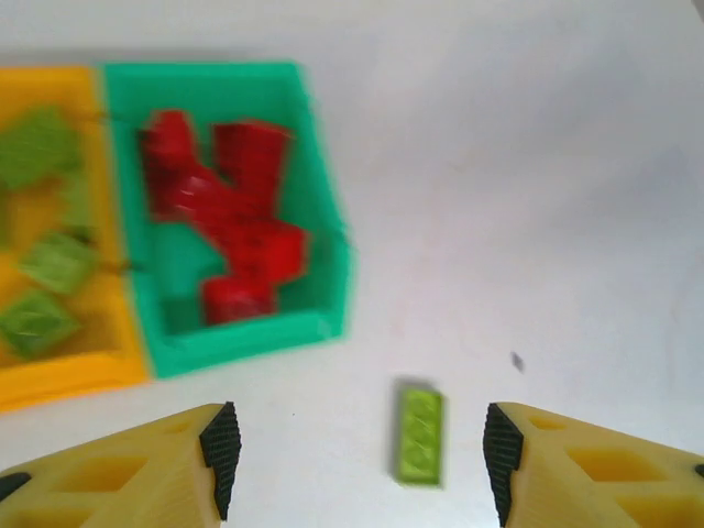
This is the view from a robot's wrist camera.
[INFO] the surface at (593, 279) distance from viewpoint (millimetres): 398
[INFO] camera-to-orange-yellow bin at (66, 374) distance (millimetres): 232
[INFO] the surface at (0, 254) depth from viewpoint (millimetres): 270
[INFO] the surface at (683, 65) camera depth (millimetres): 528
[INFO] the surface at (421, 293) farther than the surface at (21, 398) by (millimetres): 119
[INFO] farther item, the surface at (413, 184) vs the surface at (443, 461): surface at (413, 184)
